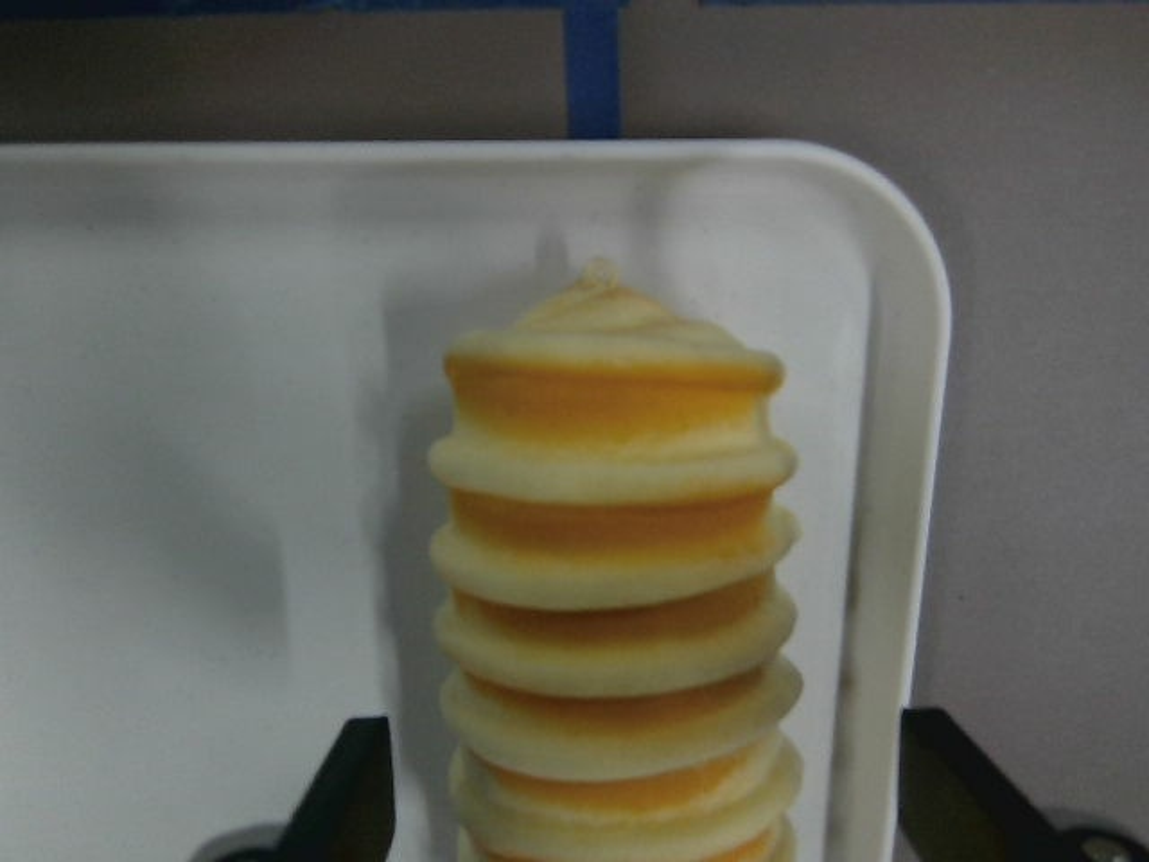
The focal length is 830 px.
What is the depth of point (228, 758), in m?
0.182
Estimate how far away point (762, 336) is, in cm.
16.3
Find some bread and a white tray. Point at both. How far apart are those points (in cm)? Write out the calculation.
Bread: at (611, 575), depth: about 12.8 cm
White tray: at (178, 449), depth: about 16.4 cm
Gap in the image plane: about 8.6 cm
Depth gap = 16.4 - 12.8 = 3.6 cm
Total distance = sqrt(gap in the image plane^2 + depth gap^2) = sqrt(8.6^2 + 3.6^2) = 9.3 cm
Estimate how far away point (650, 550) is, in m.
0.129
